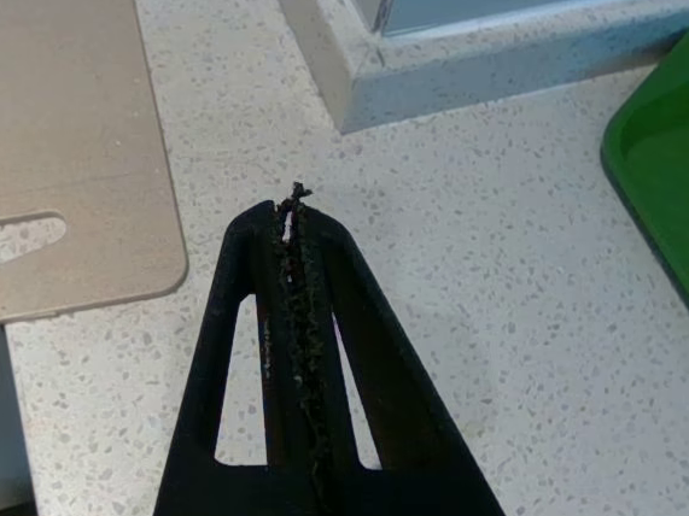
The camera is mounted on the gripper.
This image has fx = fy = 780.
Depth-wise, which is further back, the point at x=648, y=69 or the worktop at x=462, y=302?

point at x=648, y=69

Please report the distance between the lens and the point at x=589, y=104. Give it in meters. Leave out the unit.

0.403

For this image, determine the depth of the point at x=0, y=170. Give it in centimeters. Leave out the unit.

33.0

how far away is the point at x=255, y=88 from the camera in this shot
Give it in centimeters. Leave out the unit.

37.5

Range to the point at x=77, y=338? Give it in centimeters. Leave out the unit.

30.4

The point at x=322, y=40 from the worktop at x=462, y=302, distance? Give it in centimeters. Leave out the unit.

13.3

